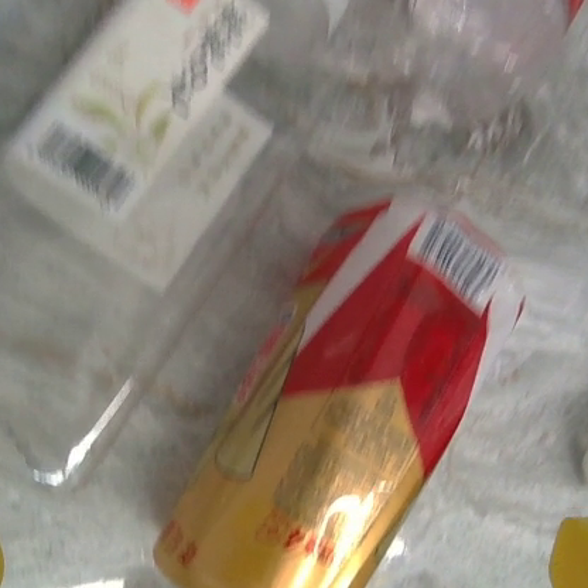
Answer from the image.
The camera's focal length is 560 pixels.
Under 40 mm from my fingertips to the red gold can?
No.

